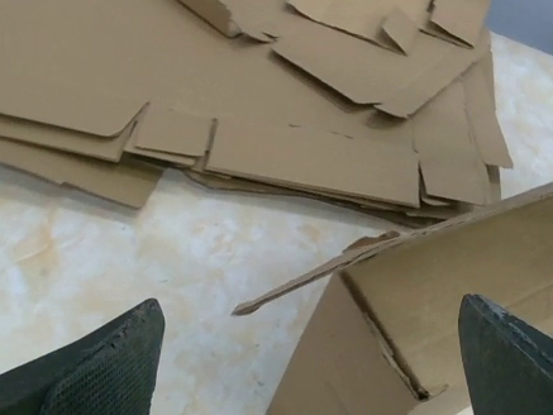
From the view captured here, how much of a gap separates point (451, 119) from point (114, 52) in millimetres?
327

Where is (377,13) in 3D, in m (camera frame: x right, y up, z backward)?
(0.115, 0.218, -0.622)

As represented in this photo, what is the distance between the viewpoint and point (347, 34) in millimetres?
594

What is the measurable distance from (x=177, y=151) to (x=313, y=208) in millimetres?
123

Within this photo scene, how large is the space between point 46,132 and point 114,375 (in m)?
0.375

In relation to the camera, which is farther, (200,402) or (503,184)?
(503,184)

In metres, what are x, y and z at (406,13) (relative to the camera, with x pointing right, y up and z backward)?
(0.150, 0.222, -0.629)

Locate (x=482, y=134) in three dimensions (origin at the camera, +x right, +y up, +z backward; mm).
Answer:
(207, 73, -539)

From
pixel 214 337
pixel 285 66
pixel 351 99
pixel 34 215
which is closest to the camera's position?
pixel 214 337

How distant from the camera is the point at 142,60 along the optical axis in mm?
516

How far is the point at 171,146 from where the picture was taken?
447 mm

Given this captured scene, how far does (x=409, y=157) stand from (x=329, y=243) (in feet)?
0.352

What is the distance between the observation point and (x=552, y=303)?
0.221m

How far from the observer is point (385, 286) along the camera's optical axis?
212 millimetres

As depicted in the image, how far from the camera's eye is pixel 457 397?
22.2cm

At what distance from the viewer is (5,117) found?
44.4 centimetres

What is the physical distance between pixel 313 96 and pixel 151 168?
0.167 metres

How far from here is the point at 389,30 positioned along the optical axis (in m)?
0.588

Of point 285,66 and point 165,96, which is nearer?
point 165,96

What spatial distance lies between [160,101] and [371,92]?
0.648ft

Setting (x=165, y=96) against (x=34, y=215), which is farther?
(x=165, y=96)

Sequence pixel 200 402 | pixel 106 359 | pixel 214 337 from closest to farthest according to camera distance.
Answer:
pixel 106 359 → pixel 200 402 → pixel 214 337

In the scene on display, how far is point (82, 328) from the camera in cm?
37.6
